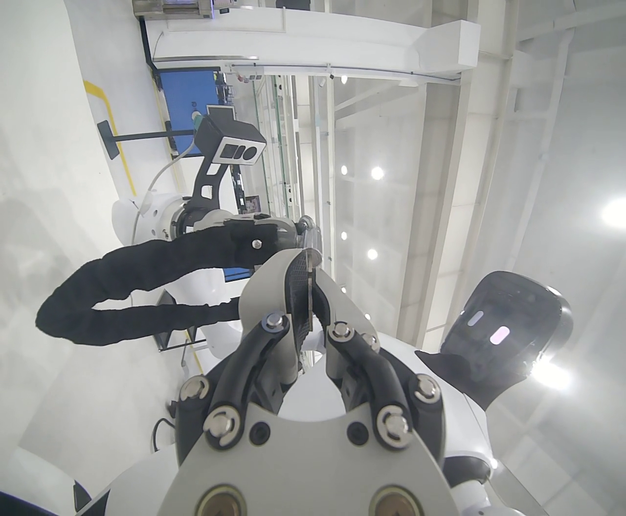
* **camera depth of point (307, 59) (cm):** 332
* **camera depth of the key located at (310, 303) (cm):** 12
* **camera depth of the lock located at (310, 237) (cm):** 20
* **camera depth of point (482, 302) (cm):** 45
